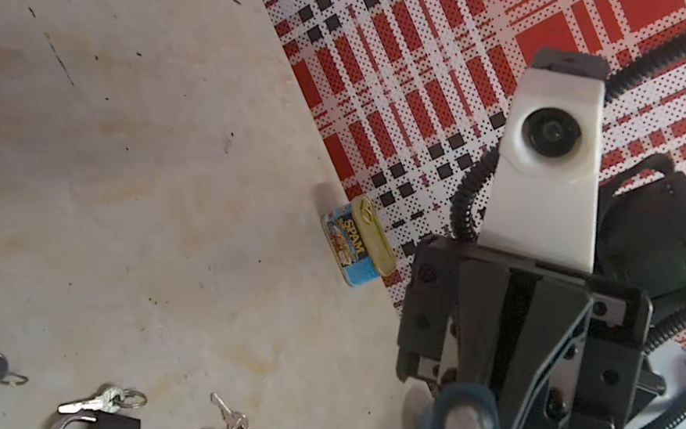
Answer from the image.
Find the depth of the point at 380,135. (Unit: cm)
79.9 centimetres
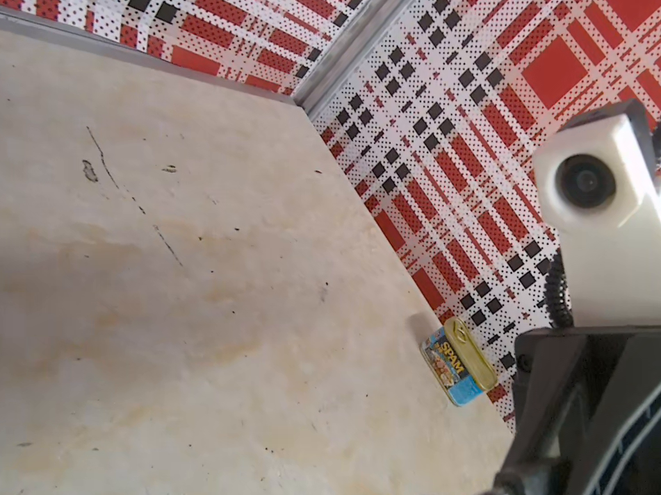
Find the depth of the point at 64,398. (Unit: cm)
34.3 centimetres
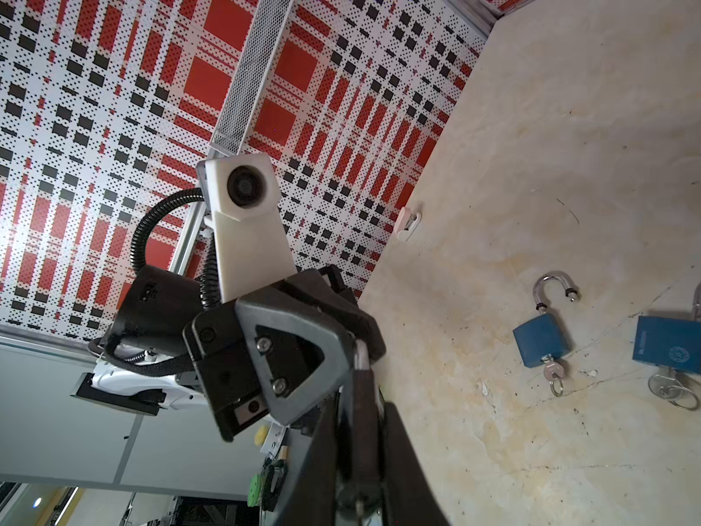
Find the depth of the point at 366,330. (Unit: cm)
11.7 centimetres
